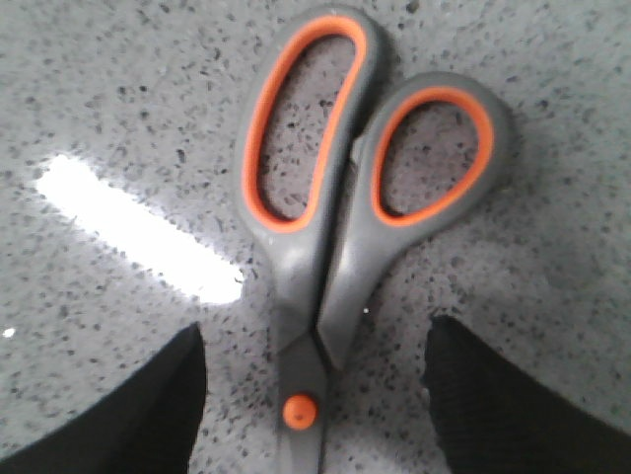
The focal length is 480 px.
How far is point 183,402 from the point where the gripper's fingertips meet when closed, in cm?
3.6

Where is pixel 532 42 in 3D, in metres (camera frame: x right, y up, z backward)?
(0.066, 0.056, -0.150)

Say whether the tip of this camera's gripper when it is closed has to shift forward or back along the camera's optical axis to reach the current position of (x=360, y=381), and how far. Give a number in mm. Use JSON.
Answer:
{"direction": "forward", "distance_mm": 36}

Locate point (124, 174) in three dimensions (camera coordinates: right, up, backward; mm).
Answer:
(-62, 17, -155)

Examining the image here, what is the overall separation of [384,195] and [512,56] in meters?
0.06

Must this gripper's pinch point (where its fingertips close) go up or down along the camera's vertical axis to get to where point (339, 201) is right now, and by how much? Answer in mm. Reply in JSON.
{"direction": "up", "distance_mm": 39}

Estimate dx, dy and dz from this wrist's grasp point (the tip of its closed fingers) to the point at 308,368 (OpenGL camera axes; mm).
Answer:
(-4, -11, -30)

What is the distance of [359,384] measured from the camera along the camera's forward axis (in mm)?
153

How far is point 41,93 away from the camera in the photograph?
15.6cm

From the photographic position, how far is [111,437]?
0.232 ft

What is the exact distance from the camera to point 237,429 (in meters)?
0.15

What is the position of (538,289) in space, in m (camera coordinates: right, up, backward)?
(0.068, -0.019, -0.150)

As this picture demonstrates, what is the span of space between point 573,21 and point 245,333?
0.460ft

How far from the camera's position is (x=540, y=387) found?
8.2cm

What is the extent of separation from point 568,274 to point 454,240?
36 millimetres

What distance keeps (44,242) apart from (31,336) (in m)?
0.03

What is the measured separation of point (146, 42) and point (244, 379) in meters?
0.11

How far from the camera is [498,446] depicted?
77 millimetres

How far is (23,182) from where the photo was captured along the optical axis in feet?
0.51

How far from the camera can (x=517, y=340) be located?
0.495 feet

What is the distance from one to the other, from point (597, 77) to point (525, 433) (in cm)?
12.3

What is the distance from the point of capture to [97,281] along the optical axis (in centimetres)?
15.6
